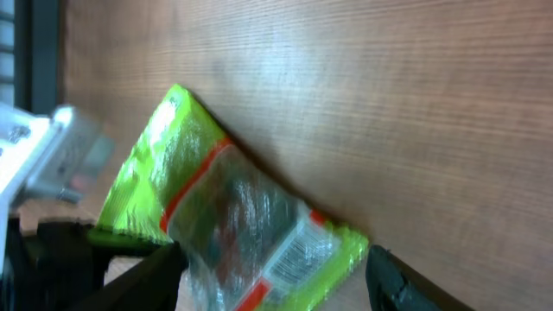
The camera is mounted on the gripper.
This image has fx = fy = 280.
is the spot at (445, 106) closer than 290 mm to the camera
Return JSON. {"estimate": true}
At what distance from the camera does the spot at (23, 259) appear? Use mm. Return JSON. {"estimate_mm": 125}
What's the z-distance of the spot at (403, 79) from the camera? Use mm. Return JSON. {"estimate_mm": 127}
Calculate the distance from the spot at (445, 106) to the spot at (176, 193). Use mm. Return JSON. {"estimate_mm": 167}
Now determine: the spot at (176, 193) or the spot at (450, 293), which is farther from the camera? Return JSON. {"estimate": "spot at (176, 193)"}
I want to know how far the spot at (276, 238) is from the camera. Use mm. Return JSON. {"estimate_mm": 158}
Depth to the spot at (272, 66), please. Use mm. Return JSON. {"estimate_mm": 169}
